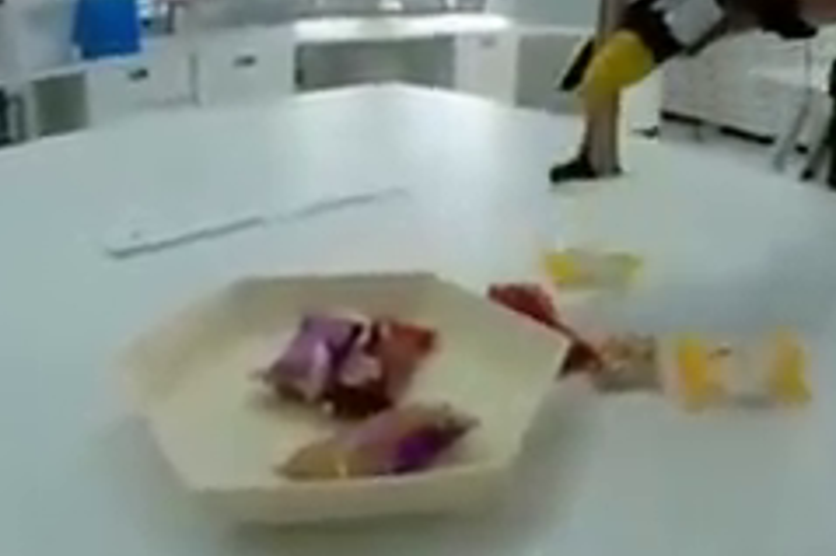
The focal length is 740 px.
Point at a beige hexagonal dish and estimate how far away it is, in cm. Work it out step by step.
Location: (229, 435)
Edges: (138, 404), (551, 392)
Span in the image = sqrt((551 - 138)^2 + (404 - 392)^2) = 413 px
Real span: about 20.5 cm
Depth = focal length * real span / span in the image = 740 * 20.5 / 413 = 36.7 cm
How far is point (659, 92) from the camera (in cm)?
485.4
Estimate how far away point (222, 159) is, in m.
0.836
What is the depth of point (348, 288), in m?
0.436
